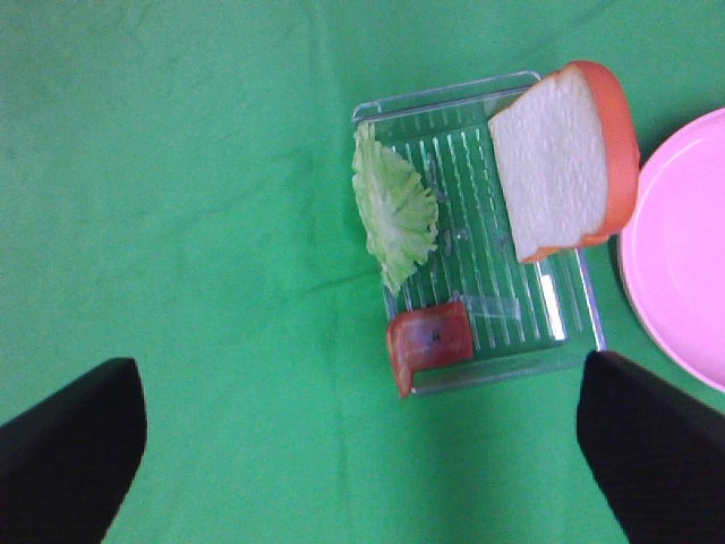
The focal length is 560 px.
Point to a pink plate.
(691, 261)
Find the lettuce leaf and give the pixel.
(395, 221)
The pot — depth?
I can't find the pot in this picture.
